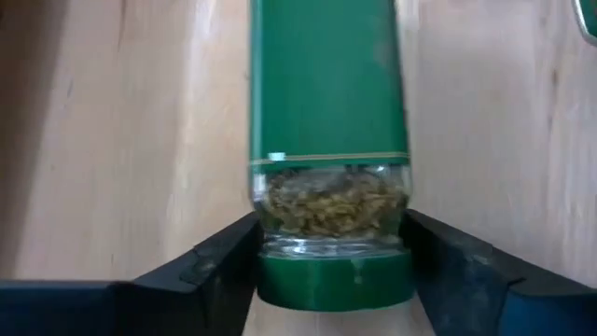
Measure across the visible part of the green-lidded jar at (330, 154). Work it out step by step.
Actual span ≈ 4.5 cm
Opposite edges: (250, 157), (408, 152)
Span in the image = √((408 − 250)² + (157 − 152)²) = 158 px
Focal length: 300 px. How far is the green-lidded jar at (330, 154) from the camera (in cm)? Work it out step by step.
Depth = focal length × actual span ÷ span in the image = 300 × 4.5 ÷ 158 = 8.5 cm
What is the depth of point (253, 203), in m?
0.09
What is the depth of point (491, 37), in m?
0.12
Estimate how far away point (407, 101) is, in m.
0.12
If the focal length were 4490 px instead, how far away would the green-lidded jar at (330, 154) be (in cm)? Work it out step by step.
Depth = focal length × actual span ÷ span in the image = 4490 × 4.5 ÷ 158 = 127.9 cm
